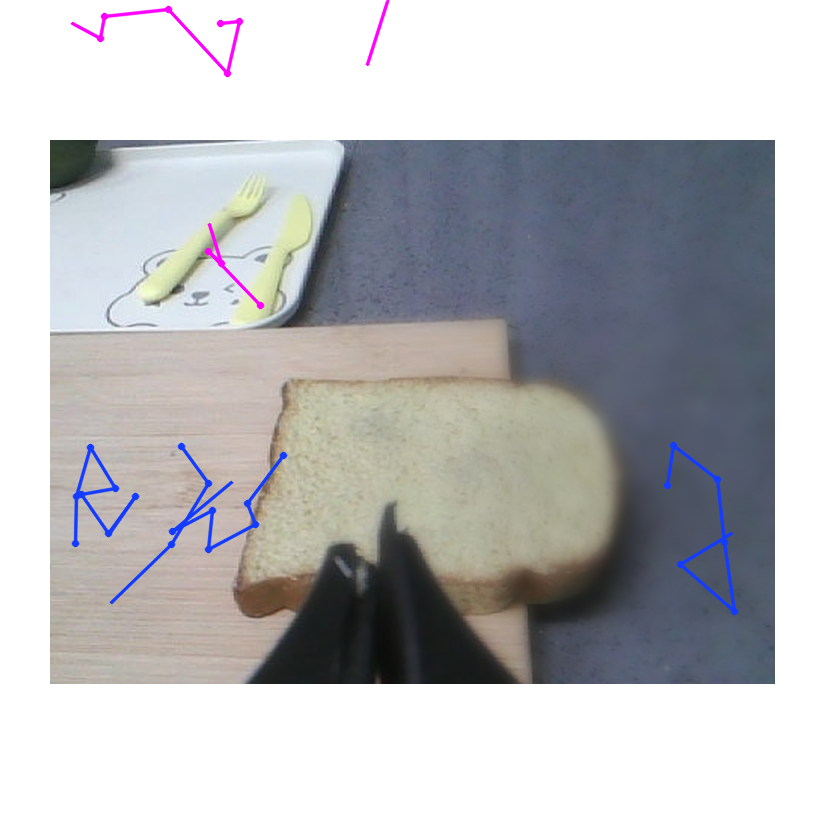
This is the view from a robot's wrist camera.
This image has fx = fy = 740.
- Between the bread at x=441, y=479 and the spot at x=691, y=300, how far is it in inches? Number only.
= 8.3
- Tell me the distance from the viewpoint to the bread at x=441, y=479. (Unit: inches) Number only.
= 11.8
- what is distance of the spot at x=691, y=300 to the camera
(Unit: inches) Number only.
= 16.8
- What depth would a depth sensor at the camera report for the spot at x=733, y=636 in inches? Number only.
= 11.0
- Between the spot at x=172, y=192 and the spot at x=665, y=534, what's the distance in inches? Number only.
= 17.6
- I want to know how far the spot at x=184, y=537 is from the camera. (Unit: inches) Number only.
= 12.1
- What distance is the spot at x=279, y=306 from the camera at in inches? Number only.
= 17.2
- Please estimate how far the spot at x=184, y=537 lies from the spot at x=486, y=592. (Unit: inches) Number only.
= 5.1
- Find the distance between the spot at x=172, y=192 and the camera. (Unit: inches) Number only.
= 22.5
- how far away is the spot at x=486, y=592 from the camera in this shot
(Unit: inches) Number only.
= 10.4
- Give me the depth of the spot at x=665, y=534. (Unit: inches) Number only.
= 12.4
